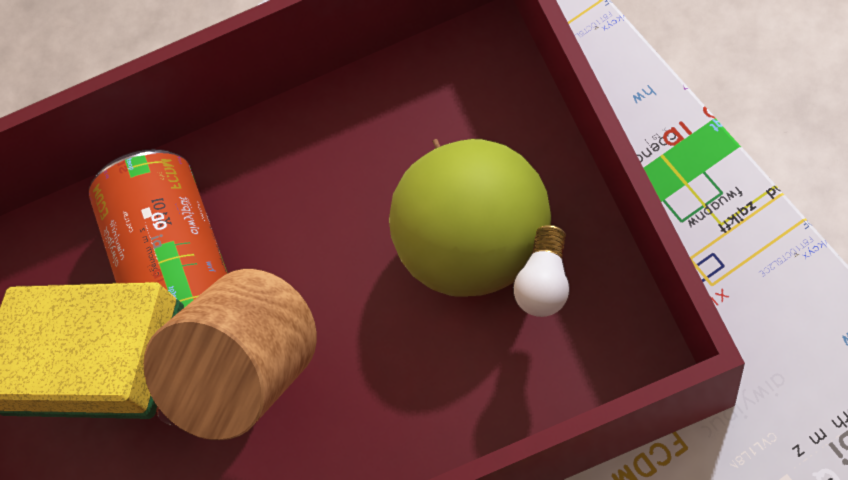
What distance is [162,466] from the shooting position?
2.099 feet

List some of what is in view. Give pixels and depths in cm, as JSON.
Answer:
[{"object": "cylinder", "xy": [230, 354], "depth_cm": 53.1}]

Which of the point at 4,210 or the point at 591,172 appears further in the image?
the point at 4,210

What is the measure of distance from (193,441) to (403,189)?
16.7 cm

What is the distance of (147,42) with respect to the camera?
1812mm

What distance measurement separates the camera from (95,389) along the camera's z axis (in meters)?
0.574

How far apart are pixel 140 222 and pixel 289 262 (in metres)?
0.081

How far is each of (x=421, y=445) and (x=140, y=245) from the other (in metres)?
0.166

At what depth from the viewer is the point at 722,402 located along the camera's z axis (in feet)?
1.934

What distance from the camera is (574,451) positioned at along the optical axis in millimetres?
563

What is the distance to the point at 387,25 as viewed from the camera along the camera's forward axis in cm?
68.5

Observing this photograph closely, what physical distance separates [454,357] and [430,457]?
0.050 metres

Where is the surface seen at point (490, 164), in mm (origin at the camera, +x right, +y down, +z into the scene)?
(30, -34, 590)

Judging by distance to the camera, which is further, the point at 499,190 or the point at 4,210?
the point at 4,210

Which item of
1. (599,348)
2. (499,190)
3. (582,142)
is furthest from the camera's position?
(582,142)

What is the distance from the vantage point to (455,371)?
2.074 ft

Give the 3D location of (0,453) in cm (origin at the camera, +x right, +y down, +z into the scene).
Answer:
(-21.5, 10.8, 65.7)

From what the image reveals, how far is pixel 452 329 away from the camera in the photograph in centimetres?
64.0
